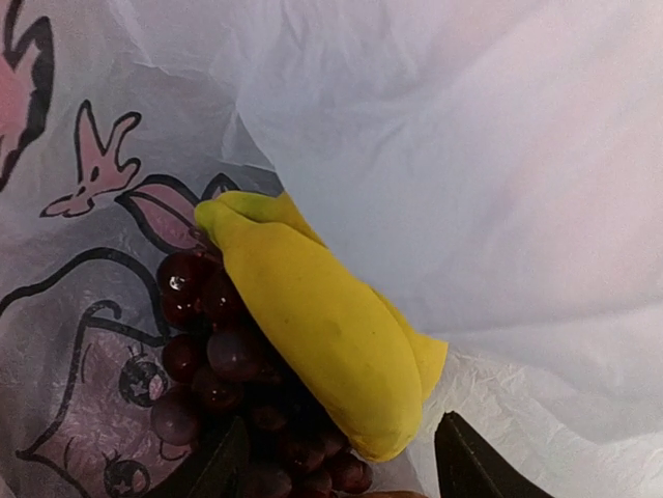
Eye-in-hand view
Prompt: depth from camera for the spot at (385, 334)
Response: Approximately 11.6 cm.

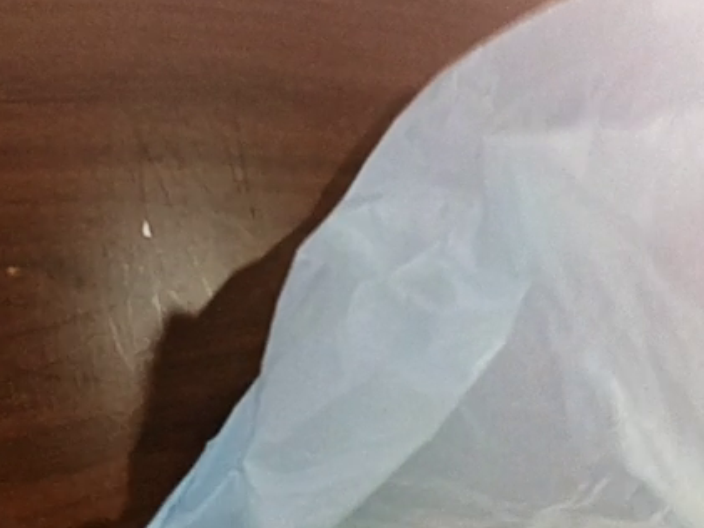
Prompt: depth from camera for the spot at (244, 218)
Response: Approximately 16.6 cm.

